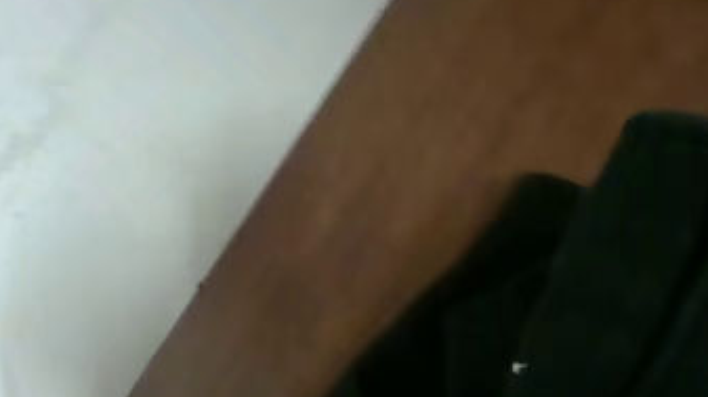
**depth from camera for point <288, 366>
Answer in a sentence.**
The camera sees point <288, 366> at a depth of 317 mm.

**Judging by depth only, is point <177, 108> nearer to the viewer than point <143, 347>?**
yes

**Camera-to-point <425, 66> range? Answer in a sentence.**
From the lens, point <425, 66> is about 319 mm away.

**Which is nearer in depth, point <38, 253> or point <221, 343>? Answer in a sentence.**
Of point <38, 253> and point <221, 343>, the shallower in depth is point <38, 253>.

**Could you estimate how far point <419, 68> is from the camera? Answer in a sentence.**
Point <419, 68> is at a depth of 320 mm.

